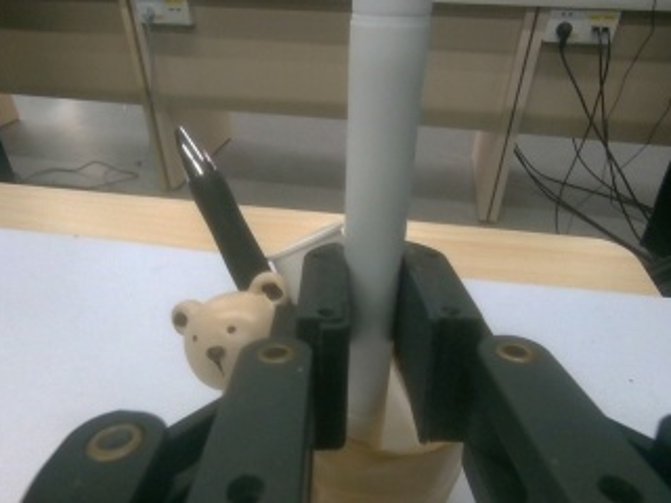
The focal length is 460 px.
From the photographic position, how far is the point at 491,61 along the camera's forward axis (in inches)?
52.95

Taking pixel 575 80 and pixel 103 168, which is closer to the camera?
pixel 575 80

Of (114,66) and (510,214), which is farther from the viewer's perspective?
(510,214)

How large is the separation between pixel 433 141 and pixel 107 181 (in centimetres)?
149.6

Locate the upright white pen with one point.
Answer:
[388,158]

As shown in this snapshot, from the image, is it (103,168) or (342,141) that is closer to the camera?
(103,168)

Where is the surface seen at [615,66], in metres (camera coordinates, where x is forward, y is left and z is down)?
(1.265, -0.777, -0.516)

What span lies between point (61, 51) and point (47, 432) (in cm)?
173.0

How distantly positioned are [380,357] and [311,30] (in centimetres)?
144.8

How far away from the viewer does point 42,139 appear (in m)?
2.222

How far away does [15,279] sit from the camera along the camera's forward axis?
28.2 cm

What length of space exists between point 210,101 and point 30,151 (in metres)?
1.140

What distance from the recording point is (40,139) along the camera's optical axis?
2.222 meters

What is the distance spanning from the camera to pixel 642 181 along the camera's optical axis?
1828 millimetres

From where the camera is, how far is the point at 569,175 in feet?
6.180

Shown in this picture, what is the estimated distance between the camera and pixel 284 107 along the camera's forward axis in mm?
1528

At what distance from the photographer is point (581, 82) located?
1.306m

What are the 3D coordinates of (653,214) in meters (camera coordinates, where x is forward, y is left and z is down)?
(1.138, -0.792, -0.092)
